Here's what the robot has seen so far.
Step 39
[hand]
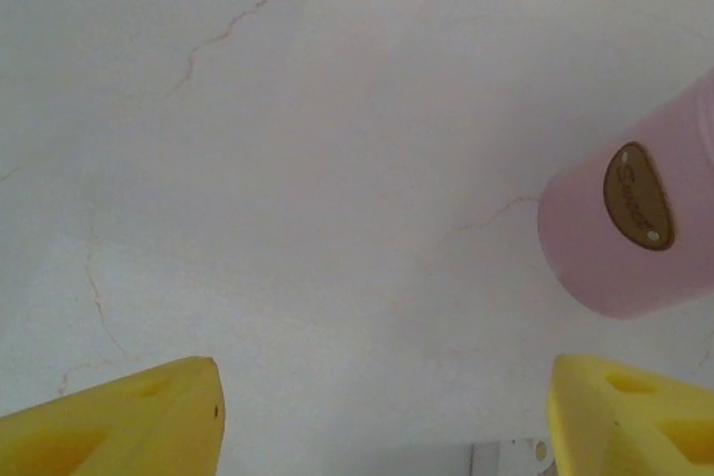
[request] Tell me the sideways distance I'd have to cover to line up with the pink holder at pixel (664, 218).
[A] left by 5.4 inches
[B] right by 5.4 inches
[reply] [B] right by 5.4 inches
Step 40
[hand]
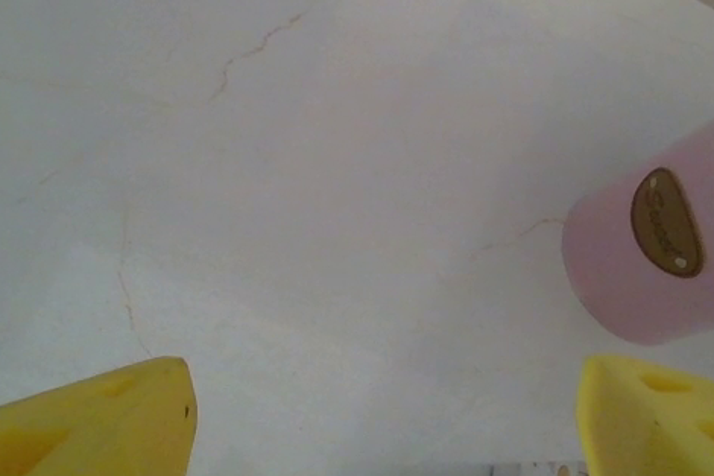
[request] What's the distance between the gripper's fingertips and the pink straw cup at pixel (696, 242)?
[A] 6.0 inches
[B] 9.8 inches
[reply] [B] 9.8 inches
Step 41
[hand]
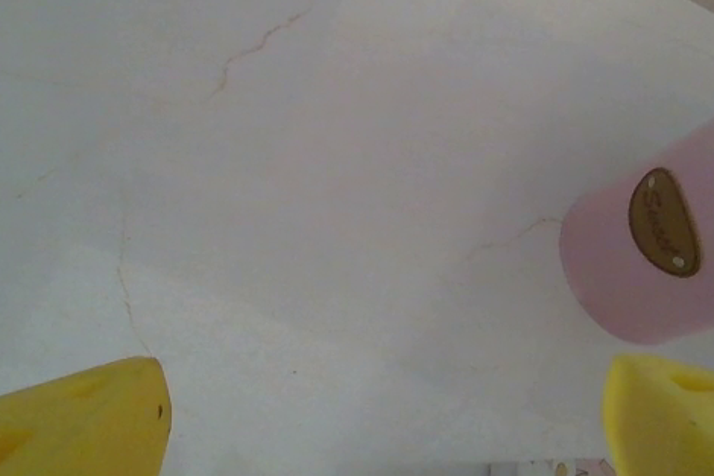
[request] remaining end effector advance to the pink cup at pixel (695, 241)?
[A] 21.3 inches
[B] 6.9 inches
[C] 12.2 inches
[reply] [B] 6.9 inches
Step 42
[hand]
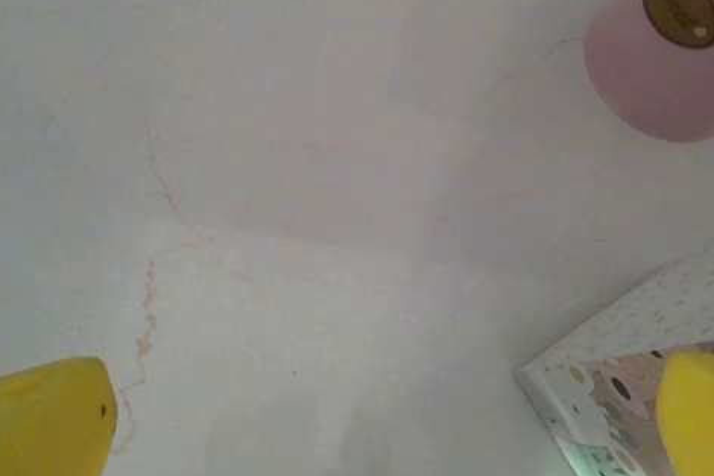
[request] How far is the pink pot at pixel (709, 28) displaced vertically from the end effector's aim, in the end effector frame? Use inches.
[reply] up by 0.3 inches
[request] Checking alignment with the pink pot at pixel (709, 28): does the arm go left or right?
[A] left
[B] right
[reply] [B] right
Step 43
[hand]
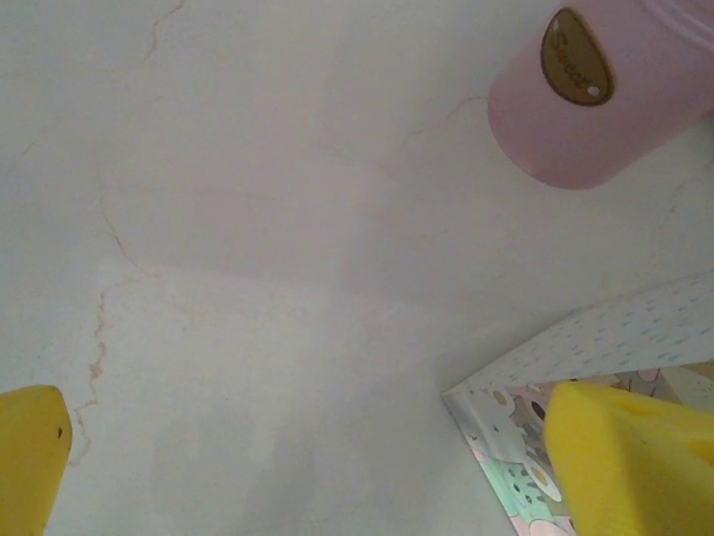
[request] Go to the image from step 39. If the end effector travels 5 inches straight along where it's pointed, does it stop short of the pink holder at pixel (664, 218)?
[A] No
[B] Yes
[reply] [B] Yes
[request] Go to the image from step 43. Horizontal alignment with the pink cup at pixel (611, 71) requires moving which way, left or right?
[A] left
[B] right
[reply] [B] right
